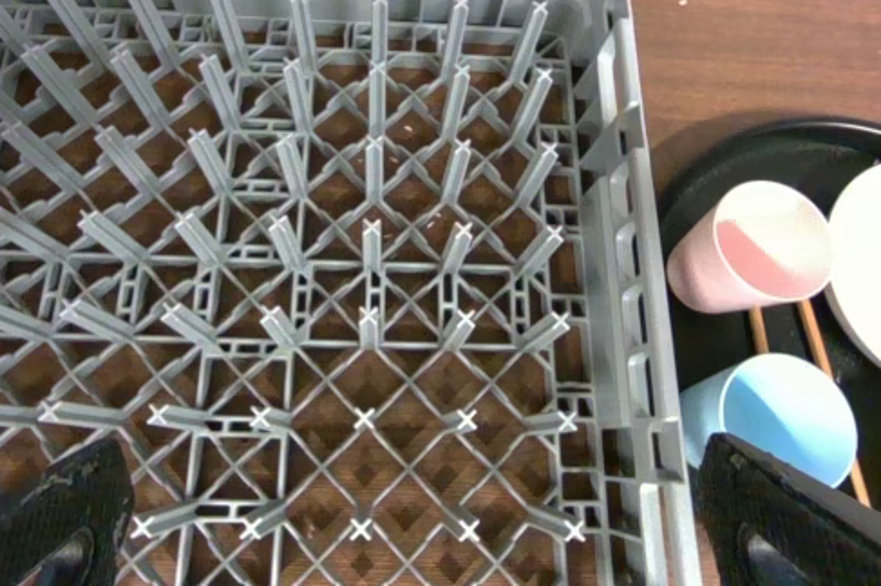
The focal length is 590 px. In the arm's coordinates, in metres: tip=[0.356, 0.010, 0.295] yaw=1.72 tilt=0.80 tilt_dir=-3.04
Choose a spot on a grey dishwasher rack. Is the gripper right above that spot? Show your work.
Grey dishwasher rack: pixel (292, 261)
Where the gripper would land: (390, 468)
Offset right in the image ~ -0.069 m
Offset up in the image ~ 0.131 m
Image right, in the arm's axes = (cos(yaw), sin(yaw)) = (cos(1.72), sin(1.72)) = (-0.149, 0.989)
Image up, in the arm's axes = (-sin(yaw), cos(yaw)) = (-0.989, -0.149)
Move = offset right * image right + offset up * image up = -0.069 * (-0.149, 0.989) + 0.131 * (-0.989, -0.149) = (-0.119, -0.088) m
Goal = tip + move = (0.356, 0.010) + (-0.119, -0.088) = (0.237, -0.078) m
Length of the move = sqrt((-0.119)**2 + (-0.088)**2) = 0.148 m
Lined up (within 0.02 m)? 0.148 >= 0.02, so no
